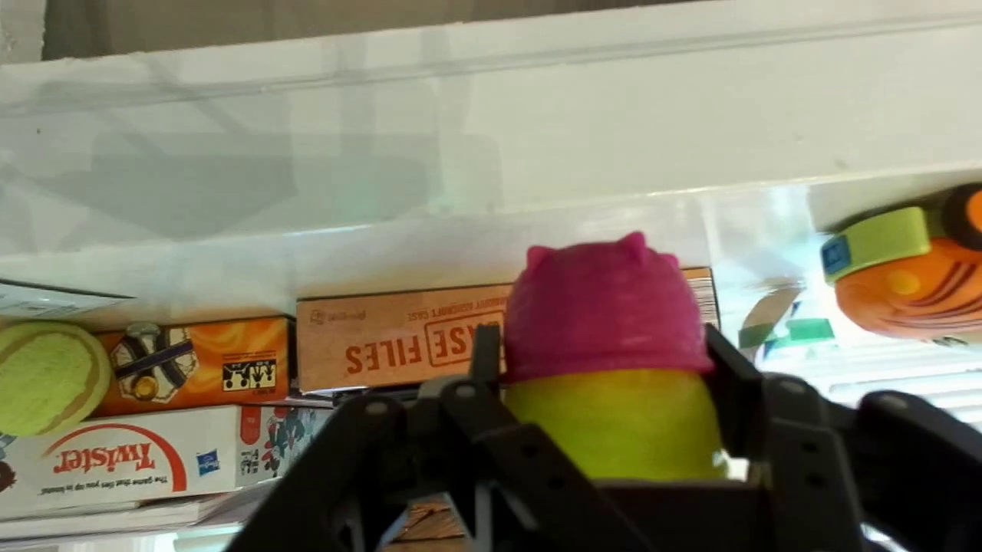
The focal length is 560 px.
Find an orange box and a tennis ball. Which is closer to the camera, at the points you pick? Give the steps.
Orange box: at (202, 365), depth ≈ 35.4 cm
Tennis ball: at (56, 372), depth ≈ 29.9 cm
Comparison: 29.9 < 35.4
Answer: tennis ball
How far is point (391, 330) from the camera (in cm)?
32.7
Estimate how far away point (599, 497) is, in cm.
8.3
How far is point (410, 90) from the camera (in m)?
0.237
